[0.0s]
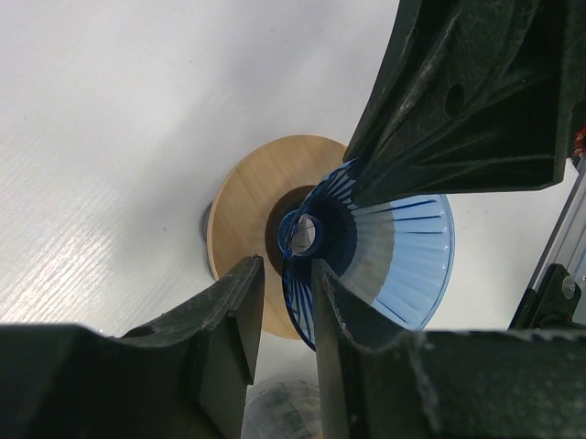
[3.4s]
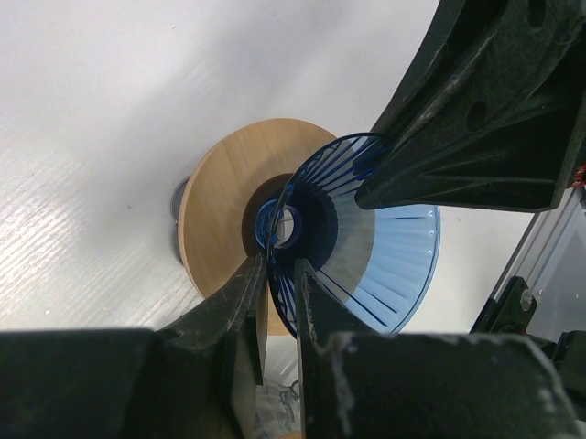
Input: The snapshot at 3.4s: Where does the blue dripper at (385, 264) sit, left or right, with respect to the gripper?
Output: right
